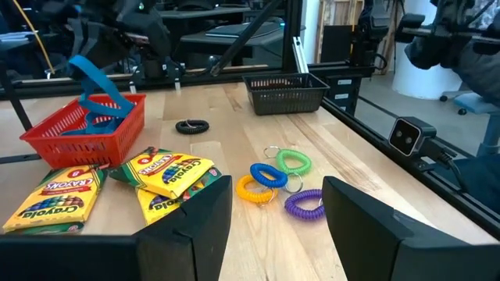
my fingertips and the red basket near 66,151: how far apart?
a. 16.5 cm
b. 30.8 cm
b.
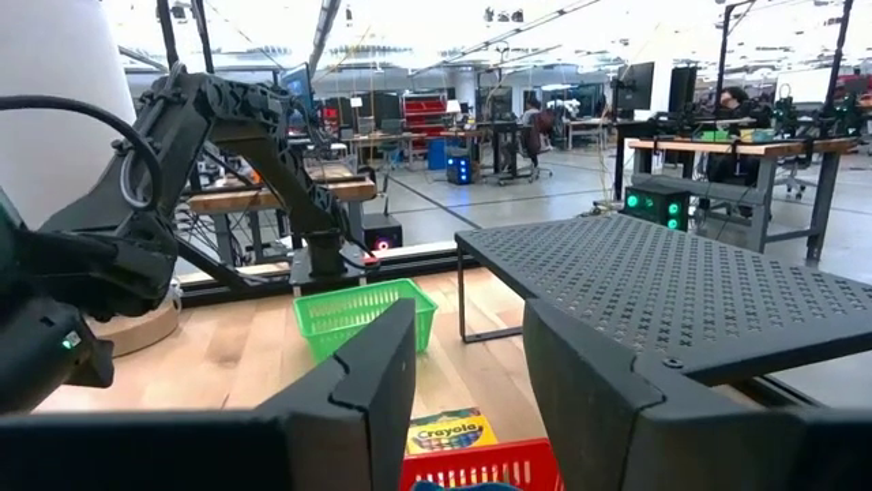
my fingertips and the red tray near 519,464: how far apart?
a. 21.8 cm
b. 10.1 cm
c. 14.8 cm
a.
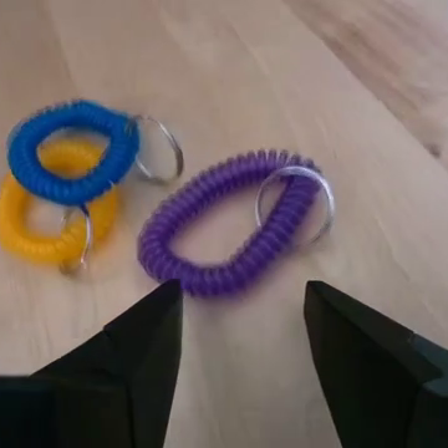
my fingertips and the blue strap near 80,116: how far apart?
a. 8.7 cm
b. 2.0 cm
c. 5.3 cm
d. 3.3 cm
a.
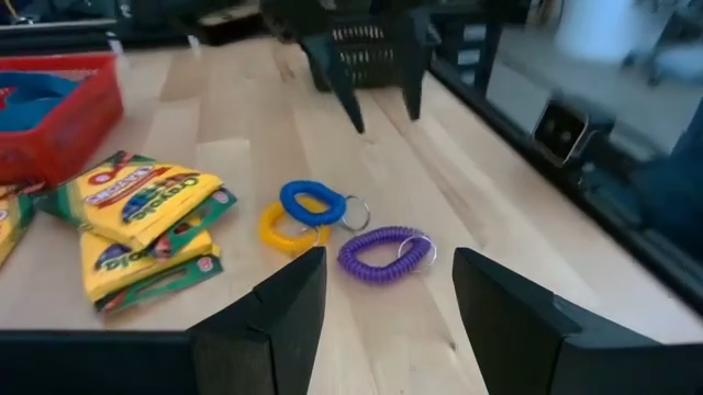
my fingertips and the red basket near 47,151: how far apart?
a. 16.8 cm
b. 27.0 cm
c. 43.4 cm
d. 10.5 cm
b.
